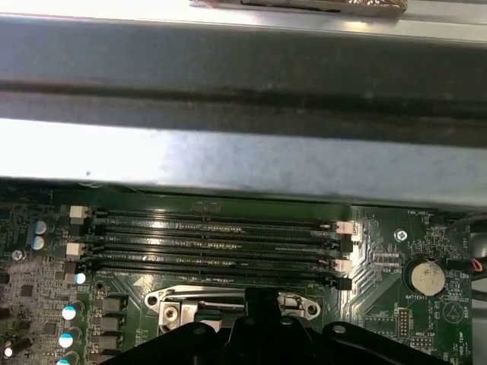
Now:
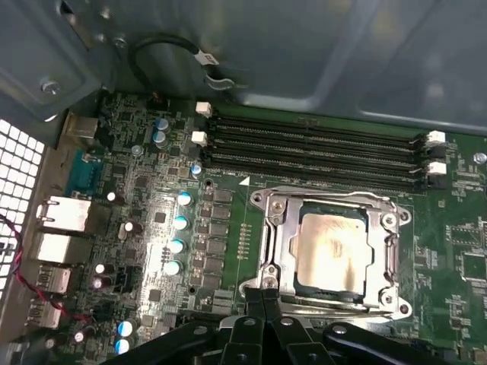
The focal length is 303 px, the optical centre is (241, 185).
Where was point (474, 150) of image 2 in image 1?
[395, 227]
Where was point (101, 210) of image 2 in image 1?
out of view
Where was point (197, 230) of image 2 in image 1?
[90, 340]
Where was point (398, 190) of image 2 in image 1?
[306, 281]
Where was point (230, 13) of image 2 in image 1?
hidden
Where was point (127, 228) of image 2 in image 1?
[6, 354]
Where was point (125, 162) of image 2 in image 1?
[7, 268]
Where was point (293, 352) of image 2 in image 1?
on the gripper
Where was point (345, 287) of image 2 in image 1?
out of view
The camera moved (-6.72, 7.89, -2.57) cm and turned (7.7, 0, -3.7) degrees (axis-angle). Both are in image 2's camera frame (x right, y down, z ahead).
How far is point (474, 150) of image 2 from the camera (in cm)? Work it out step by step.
In image 1: (395, 227)
Lens distortion: small
With the camera's turn undone = (395, 227) rotated by (-7.7, 0, 3.7) degrees = (395, 280)
Shift in y = 280 - 150 = 130 px
Pixels from centre = 280 - 185 = 95 px
Depth = (focal length · move down - pixels from centre · move ahead) / shift = (303 · 7.89 - 95 · (-2.57)) / 130 = (2390.67 - (-244.15)) / 130 = 2634.82 / 130 = 20.3 cm
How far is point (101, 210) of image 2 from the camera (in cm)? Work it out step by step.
In image 1: out of view, so can't triangulate
Depth ≈ 17.5 cm
